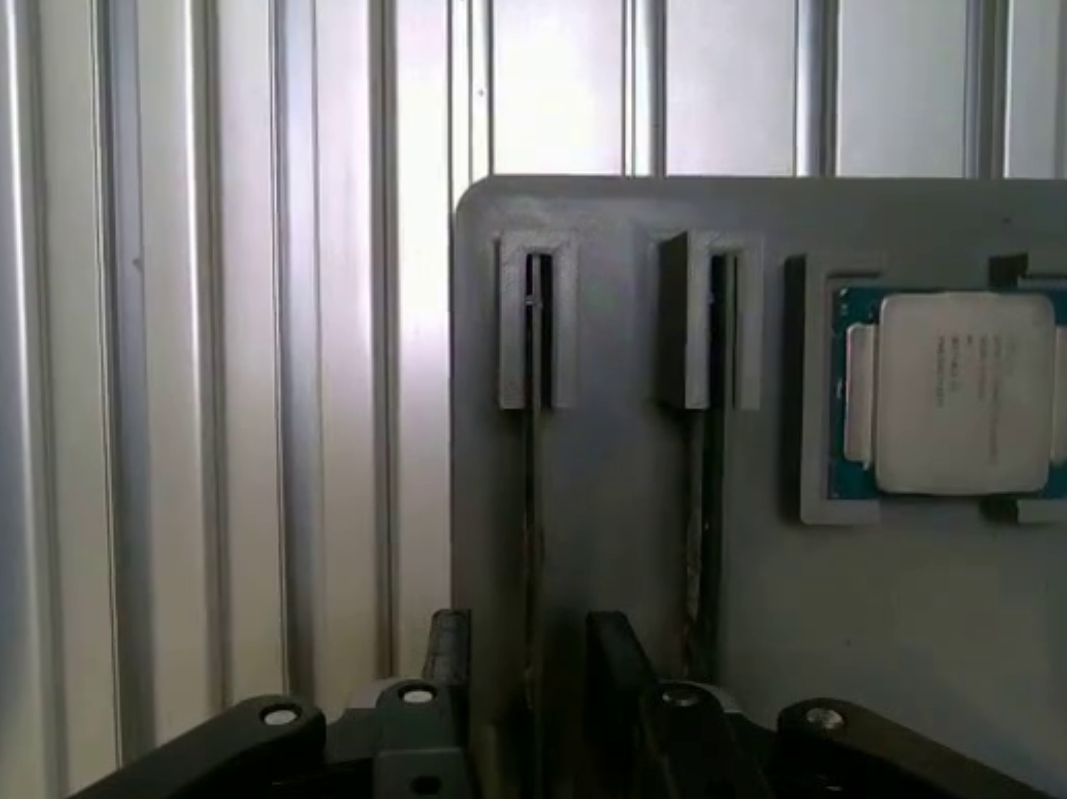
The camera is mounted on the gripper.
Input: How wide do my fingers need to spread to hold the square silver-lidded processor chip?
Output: The width across the square silver-lidded processor chip works out to 37 millimeters.
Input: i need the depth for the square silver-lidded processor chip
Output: The distance between the lens and the square silver-lidded processor chip is 168 millimeters.
